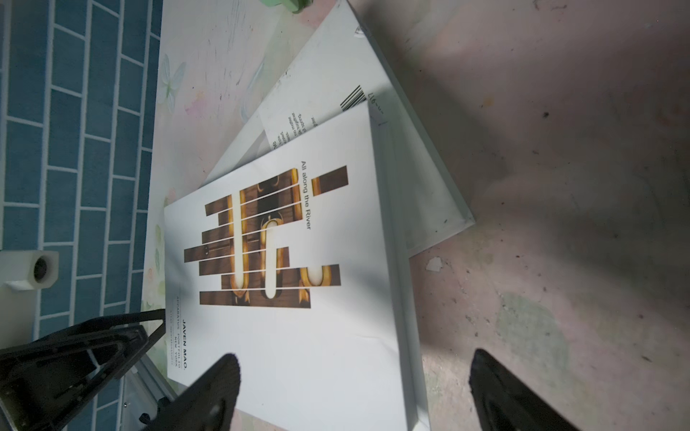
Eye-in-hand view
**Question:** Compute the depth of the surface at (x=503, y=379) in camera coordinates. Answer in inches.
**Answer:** 3.0 in

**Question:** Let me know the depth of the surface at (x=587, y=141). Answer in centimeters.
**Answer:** 13.1 cm

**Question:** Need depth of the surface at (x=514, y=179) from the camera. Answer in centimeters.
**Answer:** 14.9 cm

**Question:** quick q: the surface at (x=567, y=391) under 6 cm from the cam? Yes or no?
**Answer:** No

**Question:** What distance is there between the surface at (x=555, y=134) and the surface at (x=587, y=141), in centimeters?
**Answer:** 1.4 cm

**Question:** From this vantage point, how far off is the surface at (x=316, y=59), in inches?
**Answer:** 7.2 in

